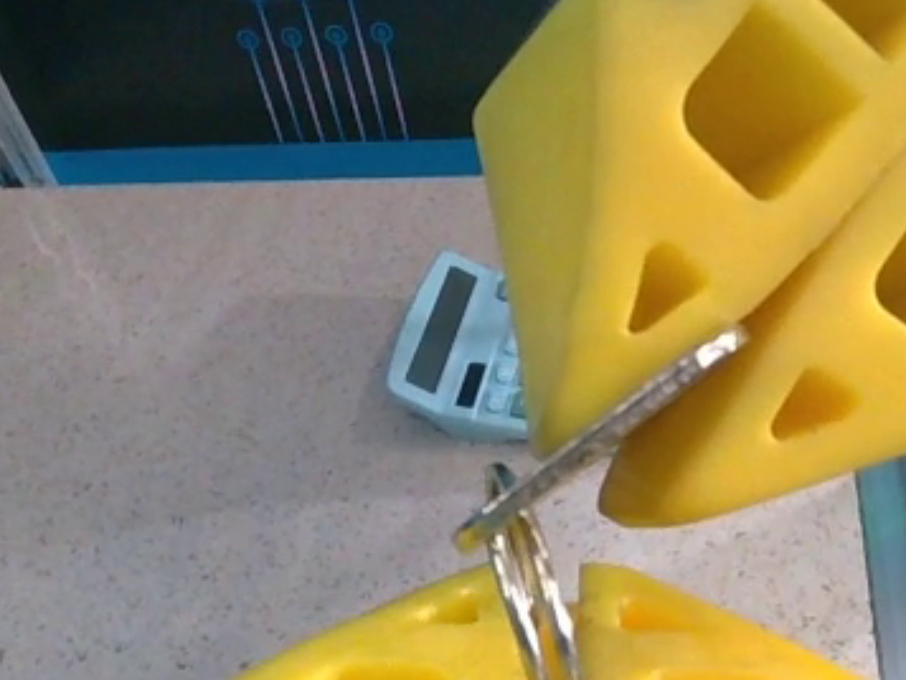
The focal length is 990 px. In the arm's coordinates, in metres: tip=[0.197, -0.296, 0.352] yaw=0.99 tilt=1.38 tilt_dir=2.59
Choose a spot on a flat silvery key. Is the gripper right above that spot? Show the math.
Flat silvery key: at (602, 432)
Going straight down, the gripper lands at: (551, 625)
Offset right in the image ≈ 0.008 m
Offset up in the image ≈ -0.004 m
Image right, in the arm's axes = (cos(yaw), sin(yaw)) = (cos(0.99), sin(0.99)) = (0.549, 0.836)
Image up, in the arm's axes = (-sin(yaw), cos(yaw)) = (-0.836, 0.549)
Move = offset right × image right + offset up × image up = 0.008 × (0.549, 0.836) + (-0.004) × (-0.836, 0.549) = (0.008, 0.004) m
New position = tip + move = (0.197, -0.296) + (0.008, 0.004) = (0.205, -0.292) m
Length of the move = √(0.008² + 0.004²) = 0.009 m
Lined up (within 0.02 m)? 0.009 < 0.02, so yes
